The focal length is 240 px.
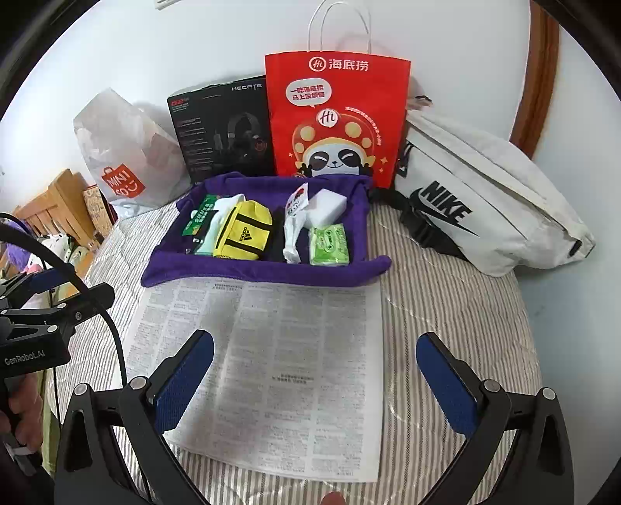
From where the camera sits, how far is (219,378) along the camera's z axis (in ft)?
0.826

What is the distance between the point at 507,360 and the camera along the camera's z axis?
245 mm

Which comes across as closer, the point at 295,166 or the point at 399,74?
the point at 399,74

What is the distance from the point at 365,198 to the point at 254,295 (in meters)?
0.242

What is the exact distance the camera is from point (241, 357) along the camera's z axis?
0.886 feet

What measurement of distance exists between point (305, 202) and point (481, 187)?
27.7cm

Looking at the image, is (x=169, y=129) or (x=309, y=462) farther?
(x=169, y=129)

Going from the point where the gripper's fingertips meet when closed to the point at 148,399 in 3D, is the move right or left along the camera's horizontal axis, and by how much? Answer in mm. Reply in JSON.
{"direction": "left", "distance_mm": 56}

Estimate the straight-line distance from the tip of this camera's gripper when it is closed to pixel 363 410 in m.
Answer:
0.168

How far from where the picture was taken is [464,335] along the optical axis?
10.90 inches

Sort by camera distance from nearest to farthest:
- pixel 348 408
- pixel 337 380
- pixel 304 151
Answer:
pixel 348 408, pixel 337 380, pixel 304 151

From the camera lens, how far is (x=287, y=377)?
0.256 meters

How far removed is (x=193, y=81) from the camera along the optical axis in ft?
1.145

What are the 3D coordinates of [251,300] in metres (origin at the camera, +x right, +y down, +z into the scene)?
(-0.089, 0.051, 0.320)

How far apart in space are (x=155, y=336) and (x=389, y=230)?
0.417 meters

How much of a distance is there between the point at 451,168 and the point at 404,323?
0.248 metres

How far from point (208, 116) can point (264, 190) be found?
19.1cm

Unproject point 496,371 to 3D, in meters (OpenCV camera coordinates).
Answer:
(0.253, 0.150, 0.238)

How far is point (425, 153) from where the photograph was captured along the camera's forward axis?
1.105 ft

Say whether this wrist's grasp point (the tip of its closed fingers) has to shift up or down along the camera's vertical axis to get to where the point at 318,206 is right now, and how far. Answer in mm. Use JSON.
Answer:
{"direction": "up", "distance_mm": 131}

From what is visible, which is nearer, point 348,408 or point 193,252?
point 348,408

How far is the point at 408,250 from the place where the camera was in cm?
37.1

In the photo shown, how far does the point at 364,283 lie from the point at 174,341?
0.930 feet

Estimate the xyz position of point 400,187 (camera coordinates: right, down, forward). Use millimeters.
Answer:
(160, -144, 415)

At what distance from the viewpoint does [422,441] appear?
7.75 inches

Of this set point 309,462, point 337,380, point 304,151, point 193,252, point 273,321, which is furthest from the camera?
point 304,151

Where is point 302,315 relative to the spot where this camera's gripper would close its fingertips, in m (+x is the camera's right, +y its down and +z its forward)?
(-0.018, 0.031, 0.177)
